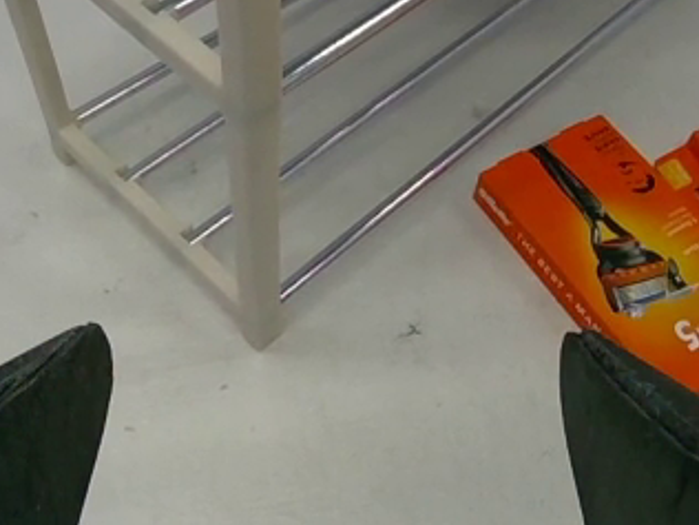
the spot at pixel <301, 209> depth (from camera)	0.522 meters
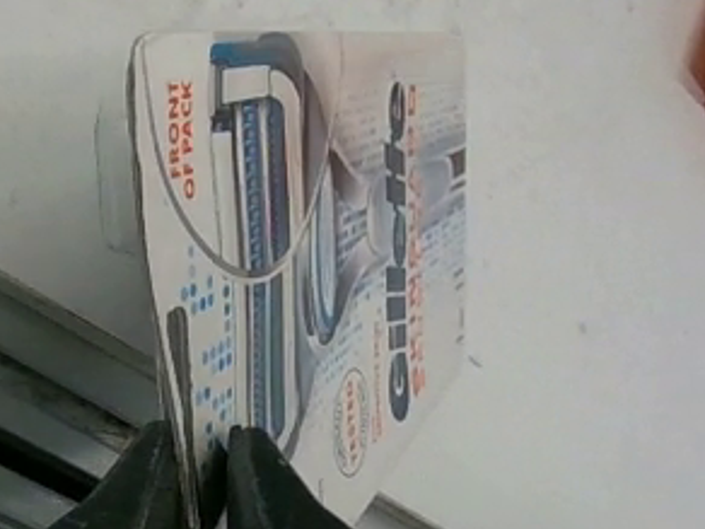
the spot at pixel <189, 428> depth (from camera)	0.135 meters
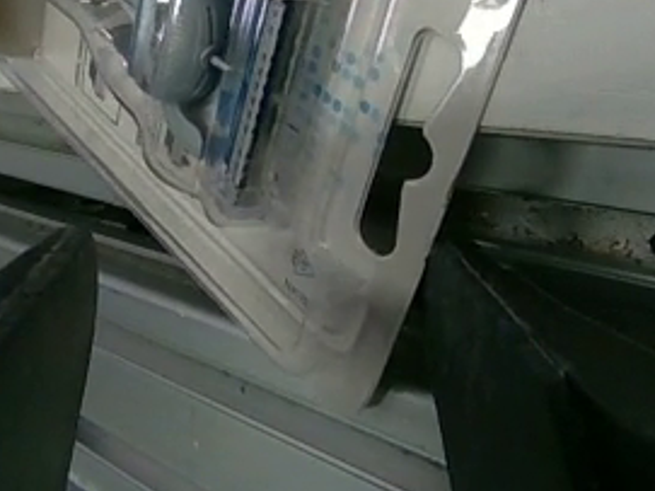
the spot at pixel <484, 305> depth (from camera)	0.112 meters
